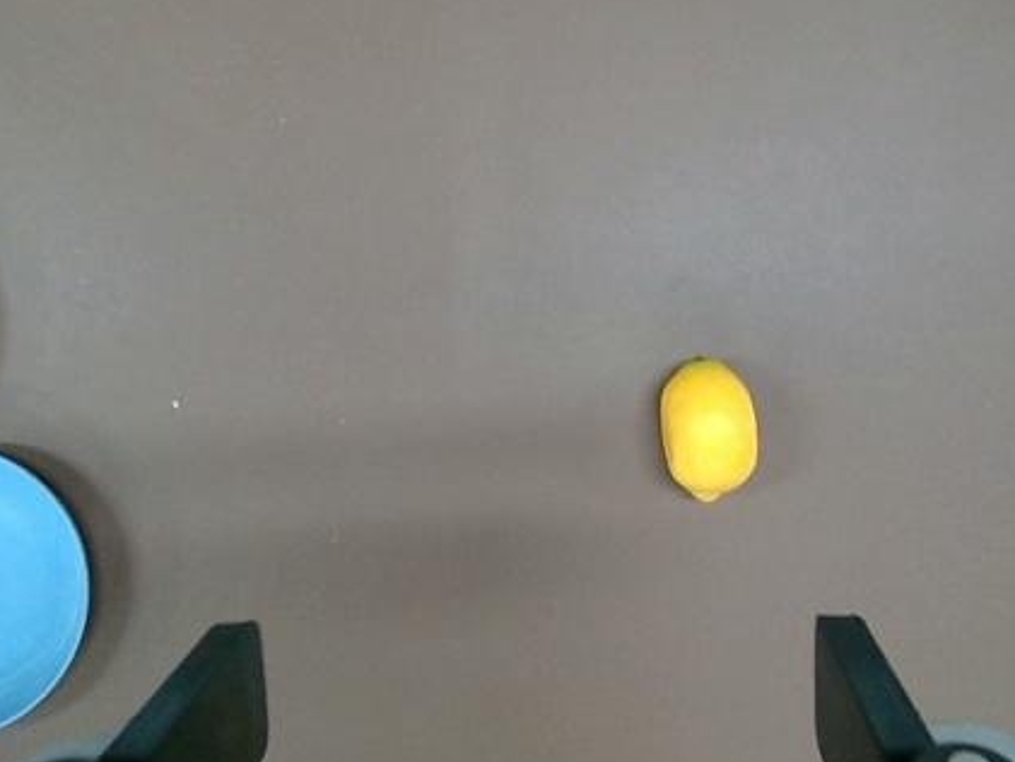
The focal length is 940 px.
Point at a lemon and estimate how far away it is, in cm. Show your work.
Pixel: (705, 401)
Opposite edges: (708, 360), (708, 500)
Span in the image = 500 − 360 = 140 px
Real span ≈ 8.8 cm
Depth = focal length × real span ÷ span in the image = 940 × 8.8 ÷ 140 = 59.1 cm
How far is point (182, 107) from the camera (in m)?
0.651
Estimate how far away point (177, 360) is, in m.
0.647
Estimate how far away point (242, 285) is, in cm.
64.8
